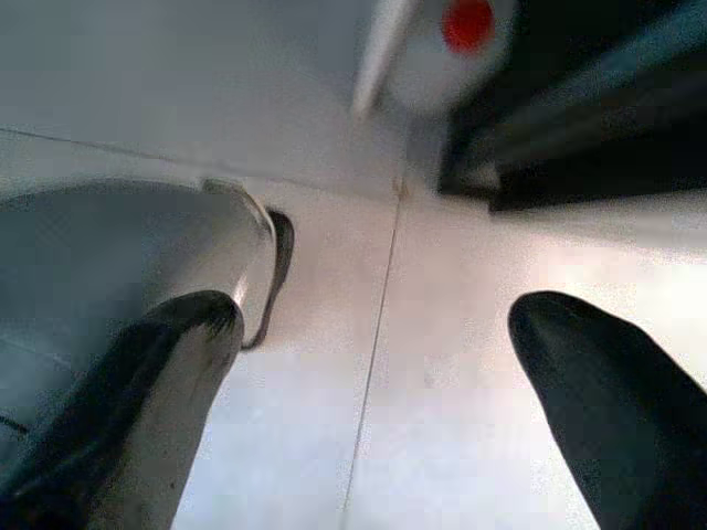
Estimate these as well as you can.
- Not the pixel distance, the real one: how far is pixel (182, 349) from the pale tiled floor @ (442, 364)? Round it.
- 65 centimeters.
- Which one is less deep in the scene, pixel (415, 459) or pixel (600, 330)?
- Pixel (600, 330).
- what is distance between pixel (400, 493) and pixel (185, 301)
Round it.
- 71 centimeters.
